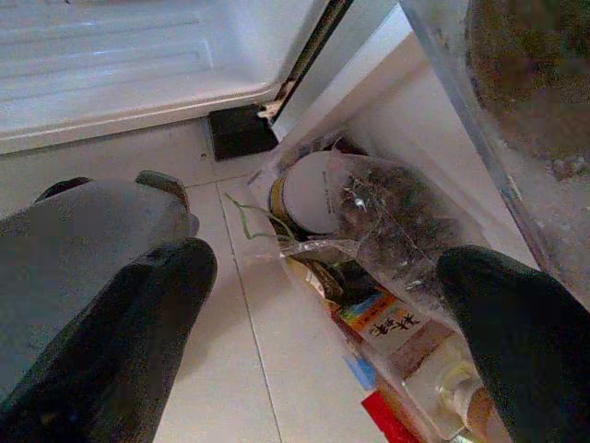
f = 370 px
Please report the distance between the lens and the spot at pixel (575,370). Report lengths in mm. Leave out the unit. 61
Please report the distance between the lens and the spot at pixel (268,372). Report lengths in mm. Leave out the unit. 546
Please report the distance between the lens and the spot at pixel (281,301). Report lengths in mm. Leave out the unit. 555
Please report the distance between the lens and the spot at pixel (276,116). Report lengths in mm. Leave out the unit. 495
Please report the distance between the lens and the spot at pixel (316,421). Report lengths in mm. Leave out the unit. 554
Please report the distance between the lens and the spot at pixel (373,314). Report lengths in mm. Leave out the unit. 331
